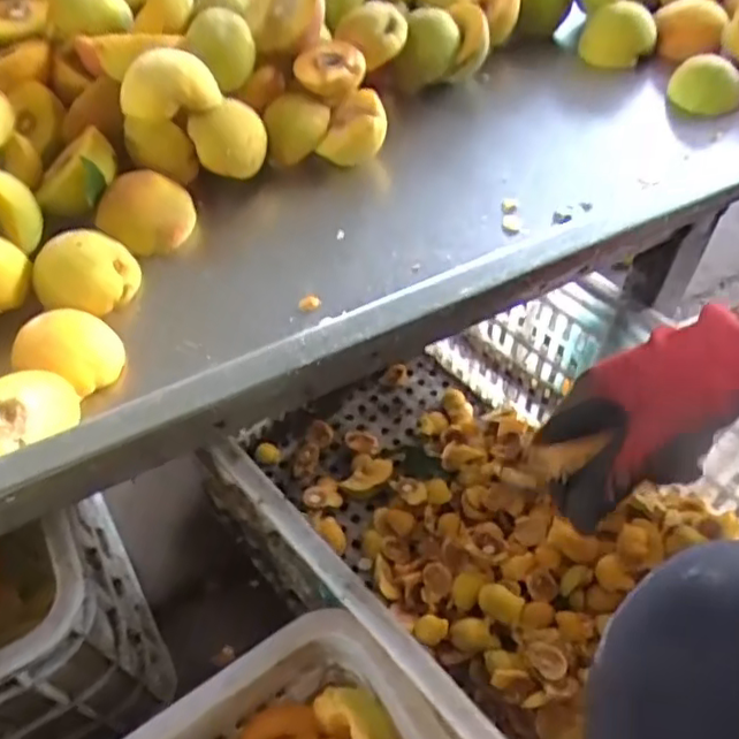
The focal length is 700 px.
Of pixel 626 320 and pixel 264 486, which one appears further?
pixel 626 320

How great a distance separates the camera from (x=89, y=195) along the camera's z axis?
1.506 feet

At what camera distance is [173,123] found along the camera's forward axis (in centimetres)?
46.6

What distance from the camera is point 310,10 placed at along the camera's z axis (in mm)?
481

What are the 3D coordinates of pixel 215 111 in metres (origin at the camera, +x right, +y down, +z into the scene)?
(-0.102, -0.171, 0.465)

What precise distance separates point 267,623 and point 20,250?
0.458 metres

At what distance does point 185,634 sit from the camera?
0.756 metres

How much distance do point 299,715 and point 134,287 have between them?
315 millimetres

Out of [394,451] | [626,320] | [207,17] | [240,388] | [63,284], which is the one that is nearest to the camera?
[240,388]

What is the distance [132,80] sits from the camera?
1.463 feet

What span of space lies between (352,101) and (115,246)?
0.193 metres

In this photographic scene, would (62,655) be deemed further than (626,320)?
No

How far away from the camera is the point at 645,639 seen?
244 mm

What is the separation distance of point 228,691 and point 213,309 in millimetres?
241

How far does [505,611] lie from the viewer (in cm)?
67.9

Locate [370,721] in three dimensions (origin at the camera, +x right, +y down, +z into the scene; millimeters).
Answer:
(0, 227, 453)

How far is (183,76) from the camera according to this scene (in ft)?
1.424

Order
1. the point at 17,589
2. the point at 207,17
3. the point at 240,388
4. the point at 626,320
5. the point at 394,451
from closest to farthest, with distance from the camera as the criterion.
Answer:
the point at 240,388
the point at 207,17
the point at 17,589
the point at 626,320
the point at 394,451

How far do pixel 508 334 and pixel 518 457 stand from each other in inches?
5.66

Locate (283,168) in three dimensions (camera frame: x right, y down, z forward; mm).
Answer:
(-65, -153, 535)

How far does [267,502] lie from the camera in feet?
1.625

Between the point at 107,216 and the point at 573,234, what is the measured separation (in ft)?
0.984

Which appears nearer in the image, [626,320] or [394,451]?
[626,320]
